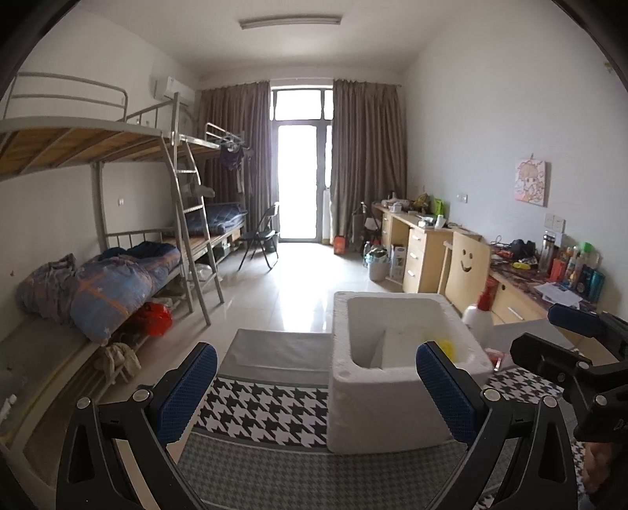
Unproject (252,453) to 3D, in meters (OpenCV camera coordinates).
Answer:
(-0.087, 0.244, 0.253)

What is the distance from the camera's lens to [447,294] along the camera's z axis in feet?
4.457

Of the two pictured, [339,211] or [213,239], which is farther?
[339,211]

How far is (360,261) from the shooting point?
3200 mm

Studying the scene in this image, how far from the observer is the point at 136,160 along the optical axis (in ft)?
6.400

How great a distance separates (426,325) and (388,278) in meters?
2.397

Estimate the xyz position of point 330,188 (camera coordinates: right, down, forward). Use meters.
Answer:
(0.226, -1.302, 3.572)

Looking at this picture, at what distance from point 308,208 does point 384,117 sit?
196.7cm

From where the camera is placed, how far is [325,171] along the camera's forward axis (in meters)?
3.608

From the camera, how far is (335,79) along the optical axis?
9.427 feet

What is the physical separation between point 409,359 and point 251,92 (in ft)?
13.573

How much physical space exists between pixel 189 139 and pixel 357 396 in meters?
2.195

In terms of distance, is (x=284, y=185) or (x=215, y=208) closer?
(x=215, y=208)

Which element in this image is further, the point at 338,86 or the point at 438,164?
the point at 338,86

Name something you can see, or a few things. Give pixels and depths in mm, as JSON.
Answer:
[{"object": "white cloth", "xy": [400, 345], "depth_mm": 332}]

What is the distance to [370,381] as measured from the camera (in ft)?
0.644

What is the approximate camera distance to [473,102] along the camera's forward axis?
1.438 m

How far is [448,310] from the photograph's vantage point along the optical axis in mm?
304
